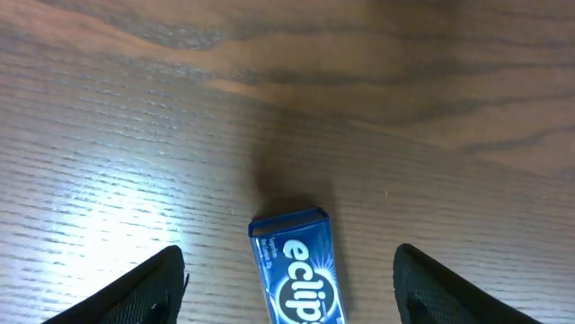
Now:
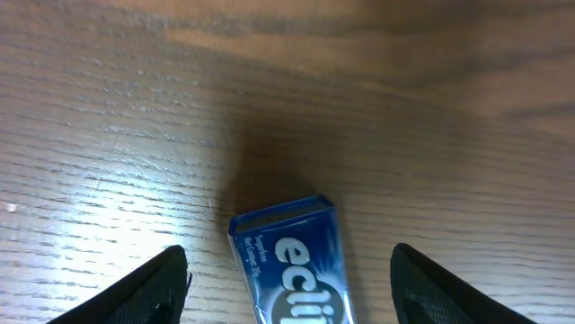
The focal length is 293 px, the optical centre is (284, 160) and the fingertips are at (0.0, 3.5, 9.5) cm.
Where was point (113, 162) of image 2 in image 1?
[159, 178]
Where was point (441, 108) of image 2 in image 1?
[413, 142]
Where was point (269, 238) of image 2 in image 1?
[279, 240]
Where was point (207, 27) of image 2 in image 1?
[236, 78]
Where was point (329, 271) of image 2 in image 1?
[323, 266]
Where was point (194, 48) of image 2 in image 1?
[225, 93]
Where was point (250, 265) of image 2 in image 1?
[264, 259]
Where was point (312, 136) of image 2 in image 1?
[312, 161]
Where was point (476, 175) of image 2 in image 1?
[439, 195]
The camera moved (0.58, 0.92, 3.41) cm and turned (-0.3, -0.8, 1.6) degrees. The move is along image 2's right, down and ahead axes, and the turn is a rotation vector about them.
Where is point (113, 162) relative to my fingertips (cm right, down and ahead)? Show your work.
Match in image 1: (159, 178)
Lens distortion: small
Corrected for the turn = (159, 178) rotated by (0.3, 0.8, -1.6) degrees = (164, 180)
Disparity in x = 164 - 113 = 51 px
Pixels from centre = 164 - 284 = -120 px
Depth = (focal length * move right - pixels from centre * move ahead) / disparity = (293 * 0.58 - (-120) * 3.41) / 51 = (169.94 - (-409.2)) / 51 = 579.14 / 51 = 11.4 cm
Right of the camera = (x - centre x) * depth / focal length = (113 - 284) * 11.4 / 293 = -6.7 cm
Down from the camera = (y - centre y) * depth / focal length = (162 - 160) * 11.4 / 293 = 0.1 cm
Offset = (right, down, depth) - fingertips = (-6.7, 0.1, 11.4) - (0.0, 3.5, 9.5) = (-6.7, -3.4, 1.9) cm
If I closed now, would that point be between the fingertips? no
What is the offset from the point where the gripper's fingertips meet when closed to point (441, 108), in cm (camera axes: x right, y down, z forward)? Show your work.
Match in image 1: (413, 142)
Lens distortion: small
Corrected for the turn = (413, 142) rotated by (0.3, 0.8, -1.6) degrees = (417, 137)
Disparity in y = 137 - 108 = 29 px
Pixels from centre = 137 - 160 = -23 px
Depth = (focal length * move down - pixels from centre * move ahead) / disparity = (293 * 0.92 - (-23) * 3.41) / 29 = (269.56 - (-78.43)) / 29 = 347.99 / 29 = 12.0 cm
Right of the camera = (x - centre x) * depth / focal length = (441 - 284) * 12.0 / 293 = 6.4 cm
Down from the camera = (y - centre y) * depth / focal length = (108 - 160) * 12.0 / 293 = -2.1 cm
Offset = (right, down, depth) - fingertips = (6.4, -2.1, 12.0) - (0.0, 3.5, 9.5) = (6.4, -5.6, 2.5) cm
If I closed now, would that point be between the fingertips? no
